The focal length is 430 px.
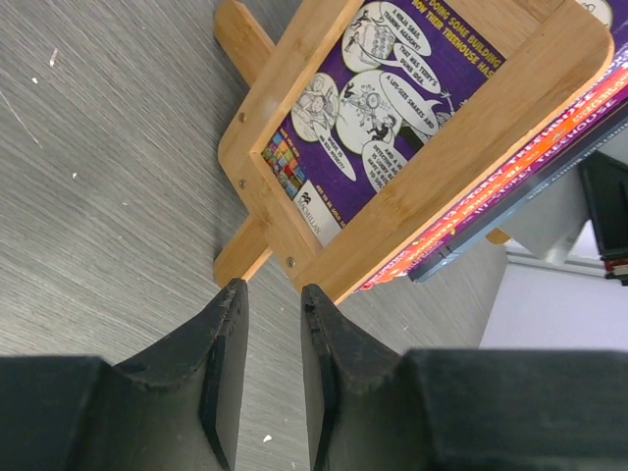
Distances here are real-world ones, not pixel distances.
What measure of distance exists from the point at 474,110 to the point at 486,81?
12 mm

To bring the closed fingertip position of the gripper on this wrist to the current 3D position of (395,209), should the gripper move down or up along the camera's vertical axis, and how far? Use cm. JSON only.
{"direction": "up", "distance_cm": 3.2}

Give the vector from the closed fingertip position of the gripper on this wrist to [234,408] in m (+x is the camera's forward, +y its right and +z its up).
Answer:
(-0.050, -0.004, -0.022)

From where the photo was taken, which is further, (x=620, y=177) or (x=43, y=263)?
(x=620, y=177)

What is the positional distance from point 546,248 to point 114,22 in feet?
1.17

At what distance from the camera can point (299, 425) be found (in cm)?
45.2

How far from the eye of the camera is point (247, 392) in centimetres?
38.5

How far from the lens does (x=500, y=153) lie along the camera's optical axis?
0.19 meters

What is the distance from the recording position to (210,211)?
0.33 metres

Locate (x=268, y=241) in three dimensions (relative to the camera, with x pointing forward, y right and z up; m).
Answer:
(0.294, -0.032, -0.004)

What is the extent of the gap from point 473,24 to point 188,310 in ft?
0.86

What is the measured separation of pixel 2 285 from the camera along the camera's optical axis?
0.730 ft

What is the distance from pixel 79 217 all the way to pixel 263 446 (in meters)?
0.29

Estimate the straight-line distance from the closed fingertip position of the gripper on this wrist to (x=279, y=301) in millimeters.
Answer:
258

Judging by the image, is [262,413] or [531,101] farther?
[262,413]

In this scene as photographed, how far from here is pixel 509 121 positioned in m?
0.19

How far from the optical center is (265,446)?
413 millimetres

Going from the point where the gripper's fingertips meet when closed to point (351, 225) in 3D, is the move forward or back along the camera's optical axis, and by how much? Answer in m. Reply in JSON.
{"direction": "forward", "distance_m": 0.099}

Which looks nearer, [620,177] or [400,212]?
[400,212]

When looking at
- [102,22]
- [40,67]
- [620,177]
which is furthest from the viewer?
[620,177]

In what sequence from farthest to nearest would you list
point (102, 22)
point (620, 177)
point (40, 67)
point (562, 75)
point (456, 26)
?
1. point (620, 177)
2. point (102, 22)
3. point (40, 67)
4. point (456, 26)
5. point (562, 75)

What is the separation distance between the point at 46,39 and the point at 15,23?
1.6cm

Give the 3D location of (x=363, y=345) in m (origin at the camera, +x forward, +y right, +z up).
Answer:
(0.087, 0.010, -0.022)

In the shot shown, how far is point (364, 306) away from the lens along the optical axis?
52.1cm

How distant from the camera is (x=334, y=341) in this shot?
3.45 inches

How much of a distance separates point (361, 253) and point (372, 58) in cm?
10.9

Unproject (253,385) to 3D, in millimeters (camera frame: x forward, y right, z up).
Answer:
(389, -57, -139)
